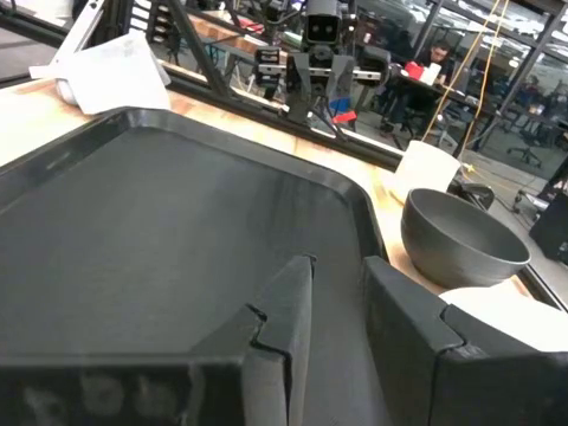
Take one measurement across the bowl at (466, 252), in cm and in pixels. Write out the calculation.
True size: about 12.8 cm
Edge pixels: (402, 218), (514, 274)
Apparent size = sqrt((514 - 402)^2 + (274 - 218)^2) = 125 px
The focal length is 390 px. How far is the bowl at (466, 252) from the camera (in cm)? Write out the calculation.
Depth = focal length * true size / apparent size = 390 * 12.8 / 125 = 39.9 cm
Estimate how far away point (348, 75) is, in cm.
52.1
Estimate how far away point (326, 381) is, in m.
0.27
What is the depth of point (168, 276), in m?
0.30
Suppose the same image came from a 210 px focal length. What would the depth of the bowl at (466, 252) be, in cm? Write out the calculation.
Depth = focal length * true size / apparent size = 210 * 12.8 / 125 = 21.5 cm
